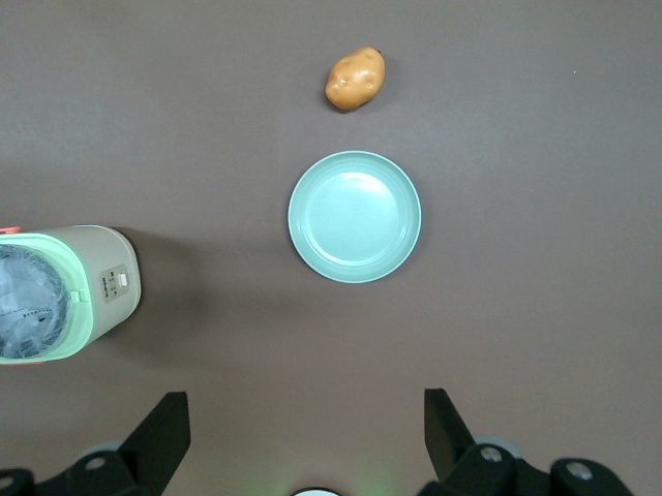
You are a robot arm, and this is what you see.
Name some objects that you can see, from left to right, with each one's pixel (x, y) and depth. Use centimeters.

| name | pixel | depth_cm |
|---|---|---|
| light blue plate | [355, 216] | 60.9 |
| brown potato | [358, 76] | 53.5 |

